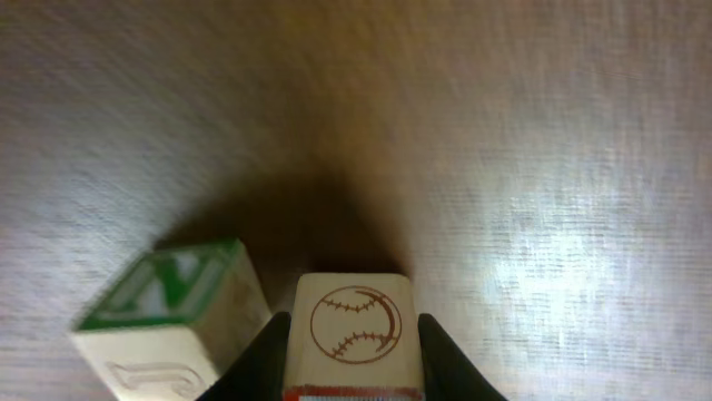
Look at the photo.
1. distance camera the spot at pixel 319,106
around 7.7 cm
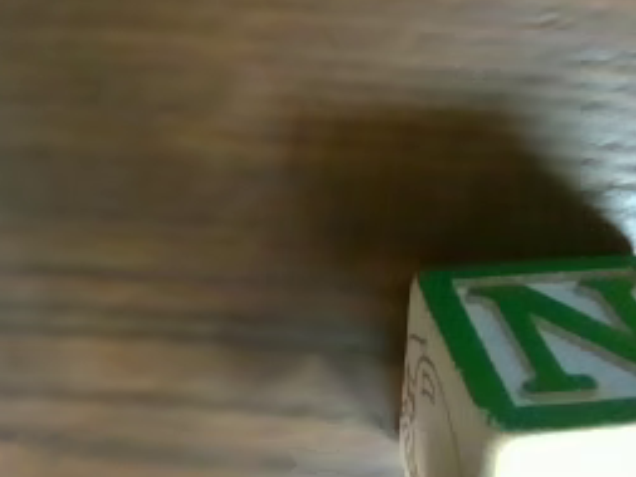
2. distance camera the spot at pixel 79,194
around 9.3 cm
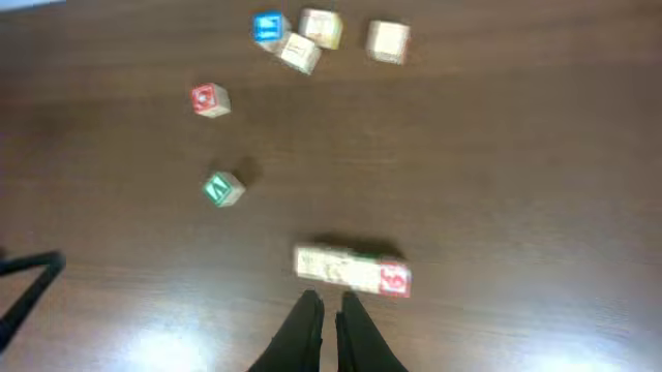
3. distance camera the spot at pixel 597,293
around 32.6 cm
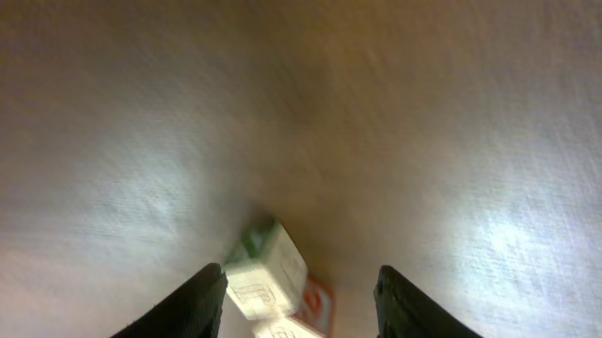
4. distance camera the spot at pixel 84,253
around 21.3 cm
